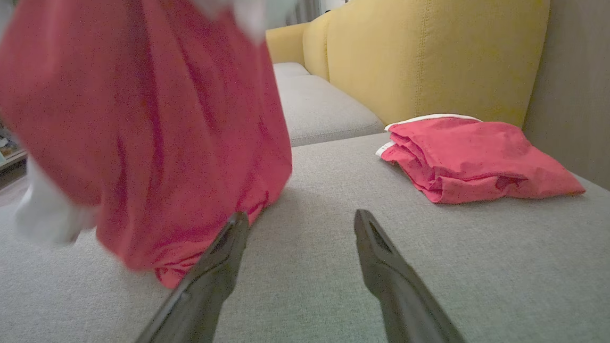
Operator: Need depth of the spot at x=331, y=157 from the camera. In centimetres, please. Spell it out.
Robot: Forty centimetres
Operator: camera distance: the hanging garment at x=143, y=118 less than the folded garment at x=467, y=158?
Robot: Yes
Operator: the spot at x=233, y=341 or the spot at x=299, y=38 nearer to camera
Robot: The spot at x=233, y=341
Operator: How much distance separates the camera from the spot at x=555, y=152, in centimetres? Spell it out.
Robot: Fifty-nine centimetres
